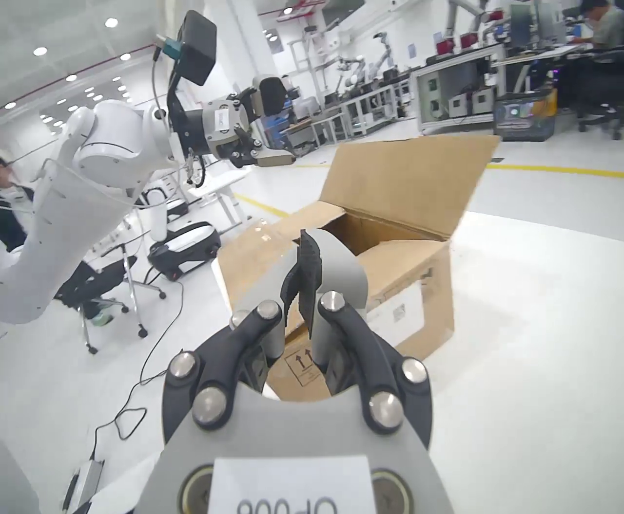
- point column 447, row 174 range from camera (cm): 27.0
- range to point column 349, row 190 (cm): 40.2
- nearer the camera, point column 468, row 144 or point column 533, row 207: point column 468, row 144
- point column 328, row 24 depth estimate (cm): 551.6
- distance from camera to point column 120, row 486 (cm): 56.3
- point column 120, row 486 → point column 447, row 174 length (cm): 100.9
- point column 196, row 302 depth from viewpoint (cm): 181.1
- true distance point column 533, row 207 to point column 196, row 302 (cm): 237.1
